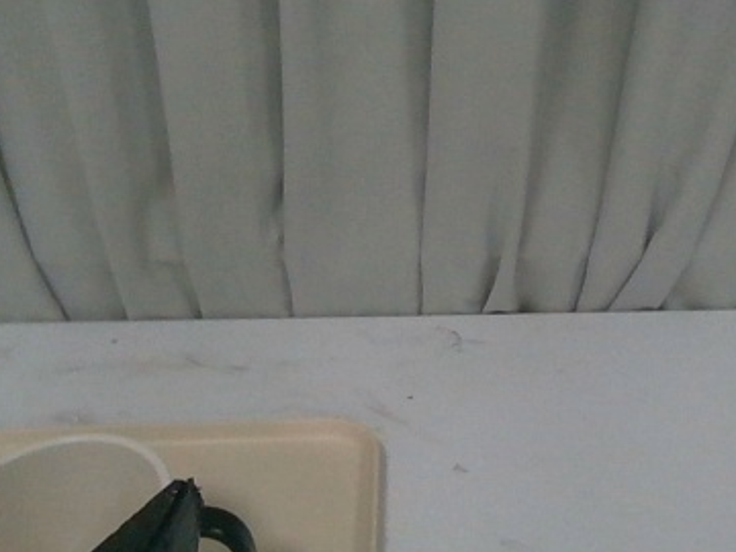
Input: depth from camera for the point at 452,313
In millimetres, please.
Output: 640mm
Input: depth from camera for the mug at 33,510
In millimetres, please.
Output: 392mm
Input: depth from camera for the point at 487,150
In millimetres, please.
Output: 536mm
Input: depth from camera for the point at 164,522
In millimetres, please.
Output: 95mm
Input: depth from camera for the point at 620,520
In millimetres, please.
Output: 443mm
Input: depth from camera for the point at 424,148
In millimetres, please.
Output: 552mm
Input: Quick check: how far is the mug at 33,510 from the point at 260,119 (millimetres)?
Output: 274mm
